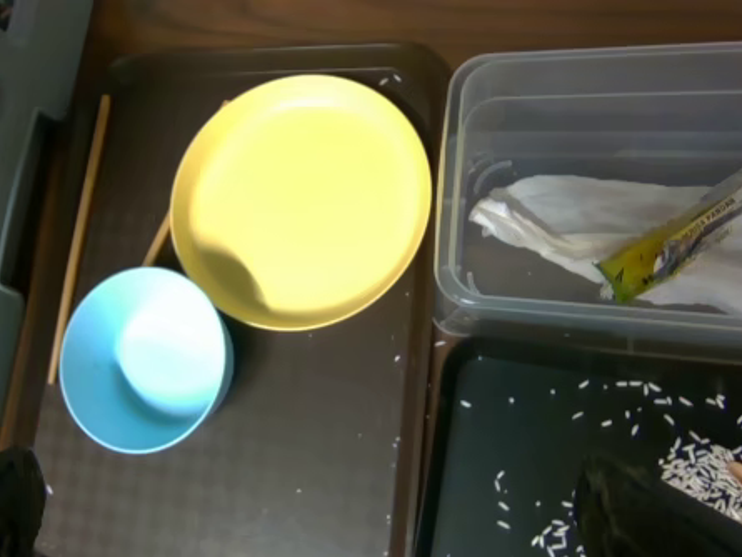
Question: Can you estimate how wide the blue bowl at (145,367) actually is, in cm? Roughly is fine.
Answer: 12 cm

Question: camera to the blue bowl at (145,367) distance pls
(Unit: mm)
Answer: 396 mm

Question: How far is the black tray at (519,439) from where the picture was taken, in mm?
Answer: 330 mm

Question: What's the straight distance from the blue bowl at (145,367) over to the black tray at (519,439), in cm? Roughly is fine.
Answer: 26 cm

